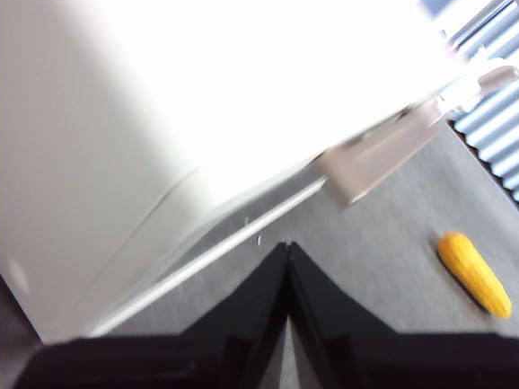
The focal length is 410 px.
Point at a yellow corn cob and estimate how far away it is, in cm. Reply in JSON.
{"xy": [475, 272], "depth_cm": 55.0}
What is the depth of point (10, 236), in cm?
20.5
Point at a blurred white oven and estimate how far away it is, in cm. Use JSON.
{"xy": [173, 66], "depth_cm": 12.6}
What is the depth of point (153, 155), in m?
0.115
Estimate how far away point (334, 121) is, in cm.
17.0
